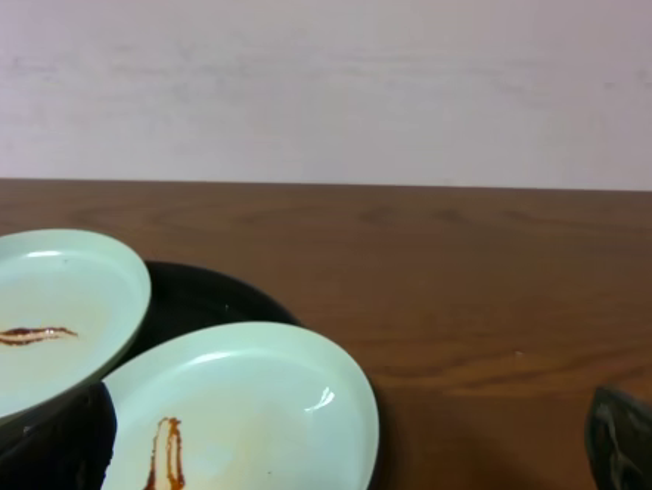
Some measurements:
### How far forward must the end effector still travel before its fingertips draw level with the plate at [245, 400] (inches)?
5.9 inches or so.

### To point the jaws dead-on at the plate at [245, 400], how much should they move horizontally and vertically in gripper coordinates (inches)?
Move the gripper 2.3 inches left and 5.0 inches down.

